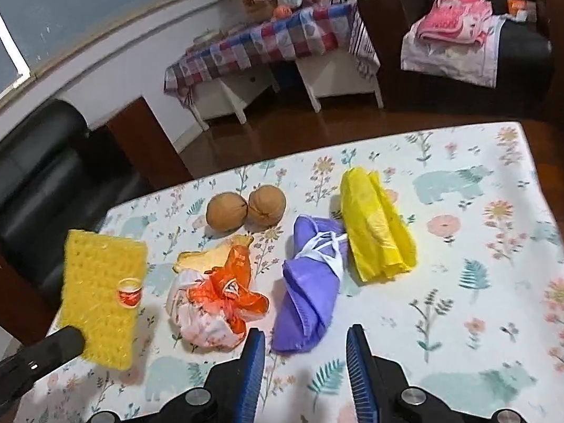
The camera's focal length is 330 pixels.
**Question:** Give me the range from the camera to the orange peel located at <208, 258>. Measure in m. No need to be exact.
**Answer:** 0.26 metres

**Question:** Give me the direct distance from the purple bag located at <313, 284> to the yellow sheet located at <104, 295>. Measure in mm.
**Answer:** 126 millimetres

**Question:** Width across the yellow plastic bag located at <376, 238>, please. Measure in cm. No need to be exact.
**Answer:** 4 centimetres

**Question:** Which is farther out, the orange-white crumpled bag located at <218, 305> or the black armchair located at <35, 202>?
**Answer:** The black armchair

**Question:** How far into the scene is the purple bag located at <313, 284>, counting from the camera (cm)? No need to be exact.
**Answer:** 19 centimetres

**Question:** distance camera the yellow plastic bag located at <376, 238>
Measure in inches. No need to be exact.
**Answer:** 8 inches

